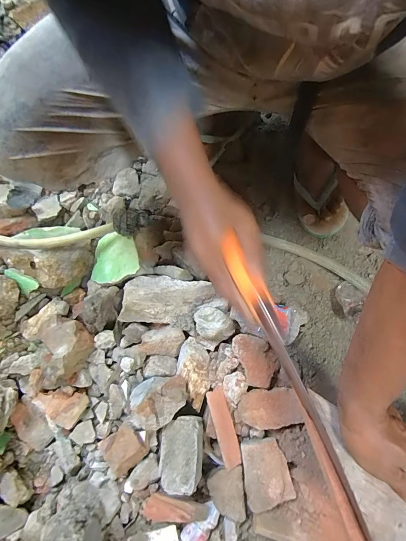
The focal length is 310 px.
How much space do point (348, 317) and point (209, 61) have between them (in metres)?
0.484

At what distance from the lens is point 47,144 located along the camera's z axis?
1.355 feet

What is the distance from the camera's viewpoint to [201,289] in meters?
0.630

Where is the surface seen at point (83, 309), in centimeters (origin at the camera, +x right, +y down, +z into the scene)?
(-25.3, 8.5, 66.5)

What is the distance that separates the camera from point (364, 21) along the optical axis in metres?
0.214

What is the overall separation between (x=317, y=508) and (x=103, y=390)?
441 mm

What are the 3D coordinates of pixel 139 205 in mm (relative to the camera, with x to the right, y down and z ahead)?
(-150, -157, 748)

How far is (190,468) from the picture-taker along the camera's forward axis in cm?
49.8

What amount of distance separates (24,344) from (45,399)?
0.485 feet

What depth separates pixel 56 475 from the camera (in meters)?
0.603

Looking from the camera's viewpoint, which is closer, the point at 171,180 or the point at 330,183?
the point at 171,180

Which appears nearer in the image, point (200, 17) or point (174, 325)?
point (200, 17)

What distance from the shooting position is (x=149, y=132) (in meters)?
0.335

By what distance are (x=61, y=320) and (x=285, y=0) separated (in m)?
0.646

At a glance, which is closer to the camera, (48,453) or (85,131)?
(85,131)

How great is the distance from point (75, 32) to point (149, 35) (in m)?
0.071

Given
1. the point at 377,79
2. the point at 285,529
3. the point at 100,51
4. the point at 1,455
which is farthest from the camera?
the point at 1,455

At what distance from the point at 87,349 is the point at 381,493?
1.767 ft

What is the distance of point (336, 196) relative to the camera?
0.662 m

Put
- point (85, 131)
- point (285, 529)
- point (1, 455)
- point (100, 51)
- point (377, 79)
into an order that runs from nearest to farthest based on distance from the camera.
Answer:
point (100, 51)
point (377, 79)
point (85, 131)
point (285, 529)
point (1, 455)

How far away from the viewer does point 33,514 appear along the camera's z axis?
0.563m

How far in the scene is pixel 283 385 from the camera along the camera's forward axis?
572mm

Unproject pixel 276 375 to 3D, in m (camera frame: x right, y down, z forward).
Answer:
(0.142, 0.202, 0.575)
